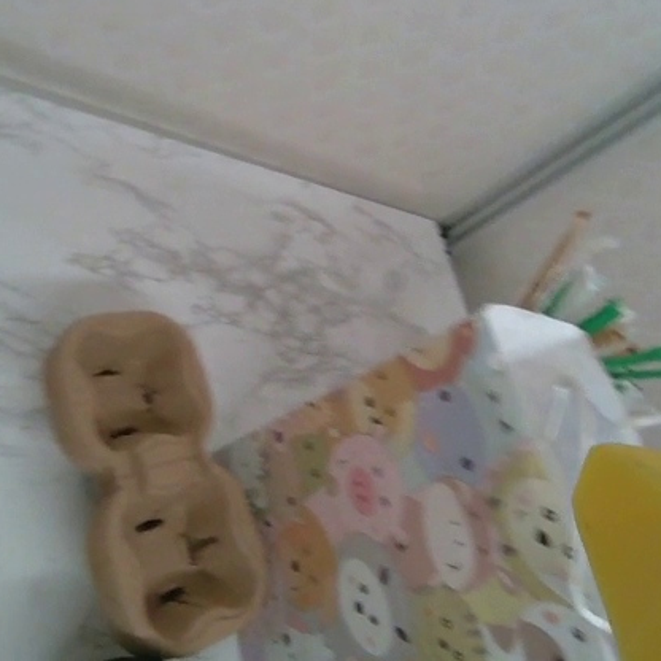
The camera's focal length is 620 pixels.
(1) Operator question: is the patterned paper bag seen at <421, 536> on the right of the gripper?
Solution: yes
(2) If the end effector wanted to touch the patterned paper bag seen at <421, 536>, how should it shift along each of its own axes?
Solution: right: 8.1 cm, then down: 20.6 cm, then forward: 14.9 cm
